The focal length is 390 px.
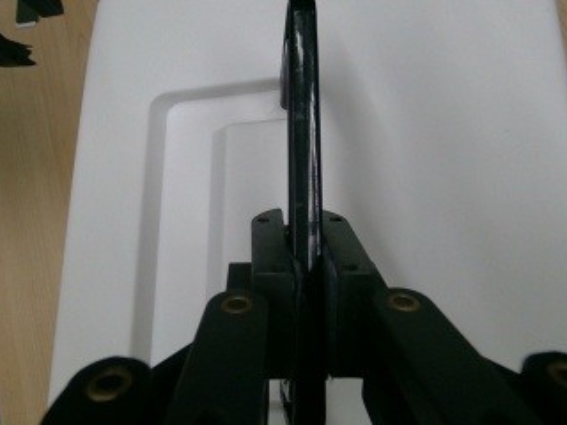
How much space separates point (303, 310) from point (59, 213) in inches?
11.50

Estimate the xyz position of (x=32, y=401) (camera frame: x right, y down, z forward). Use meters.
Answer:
(-0.188, 0.142, 0.277)

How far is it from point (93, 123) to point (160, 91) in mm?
42

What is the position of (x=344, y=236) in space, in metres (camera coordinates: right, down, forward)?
(0.015, 0.006, 0.094)

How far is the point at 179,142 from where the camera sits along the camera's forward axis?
210 mm

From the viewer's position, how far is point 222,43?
0.21 m

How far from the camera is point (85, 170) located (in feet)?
0.67

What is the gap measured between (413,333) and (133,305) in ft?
0.51

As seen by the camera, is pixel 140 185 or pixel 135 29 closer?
pixel 140 185

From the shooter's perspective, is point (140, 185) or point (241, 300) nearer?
point (241, 300)

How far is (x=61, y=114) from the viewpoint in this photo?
1.067 ft

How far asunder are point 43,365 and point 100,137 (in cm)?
19.3

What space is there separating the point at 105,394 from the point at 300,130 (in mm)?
66

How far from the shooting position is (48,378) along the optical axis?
280mm

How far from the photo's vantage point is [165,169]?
208 millimetres

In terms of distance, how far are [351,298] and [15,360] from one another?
31.7 cm

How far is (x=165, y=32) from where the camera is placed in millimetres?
219

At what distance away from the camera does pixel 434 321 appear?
67mm

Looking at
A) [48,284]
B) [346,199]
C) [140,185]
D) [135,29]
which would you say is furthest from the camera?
[48,284]

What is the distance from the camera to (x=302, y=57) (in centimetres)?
9.3

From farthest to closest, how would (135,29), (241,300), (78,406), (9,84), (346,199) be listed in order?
1. (9,84)
2. (135,29)
3. (346,199)
4. (241,300)
5. (78,406)

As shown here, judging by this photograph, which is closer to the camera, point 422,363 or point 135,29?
point 422,363

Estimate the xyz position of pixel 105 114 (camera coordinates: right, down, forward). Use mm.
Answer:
(-100, -55, 211)
